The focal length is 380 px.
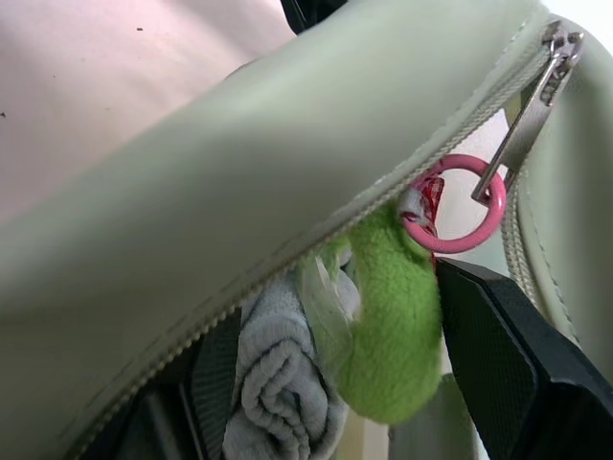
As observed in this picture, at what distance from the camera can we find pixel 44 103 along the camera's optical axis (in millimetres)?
173

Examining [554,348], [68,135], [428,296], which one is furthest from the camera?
[68,135]

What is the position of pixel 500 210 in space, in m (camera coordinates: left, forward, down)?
(-0.043, 0.083, -0.005)

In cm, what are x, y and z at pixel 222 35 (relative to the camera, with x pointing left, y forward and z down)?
(5.6, 25.8, -13.5)

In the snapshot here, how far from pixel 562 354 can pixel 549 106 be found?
4.9 centimetres

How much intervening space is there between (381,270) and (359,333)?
1.6 centimetres

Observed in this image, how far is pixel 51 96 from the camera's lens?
176 mm

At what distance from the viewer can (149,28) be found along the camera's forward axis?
22.6 centimetres

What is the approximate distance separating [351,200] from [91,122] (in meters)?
0.172

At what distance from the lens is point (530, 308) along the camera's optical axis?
0.224 feet

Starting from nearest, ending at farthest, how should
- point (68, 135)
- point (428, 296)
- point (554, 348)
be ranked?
point (554, 348) → point (428, 296) → point (68, 135)

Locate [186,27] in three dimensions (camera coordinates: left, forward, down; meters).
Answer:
(0.076, 0.243, -0.133)

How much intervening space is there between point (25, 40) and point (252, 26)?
5.98 inches

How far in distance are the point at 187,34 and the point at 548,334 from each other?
0.257 meters

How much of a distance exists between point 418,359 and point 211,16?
26.4cm

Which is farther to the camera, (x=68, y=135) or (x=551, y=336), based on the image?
(x=68, y=135)

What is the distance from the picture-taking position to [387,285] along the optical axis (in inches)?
3.36

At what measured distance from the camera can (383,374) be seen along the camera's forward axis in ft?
0.284

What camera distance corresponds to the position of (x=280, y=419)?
113 millimetres

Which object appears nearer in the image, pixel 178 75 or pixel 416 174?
pixel 416 174

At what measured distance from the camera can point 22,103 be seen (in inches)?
6.59

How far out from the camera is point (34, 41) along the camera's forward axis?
18.2 cm

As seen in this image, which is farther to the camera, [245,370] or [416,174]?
[245,370]
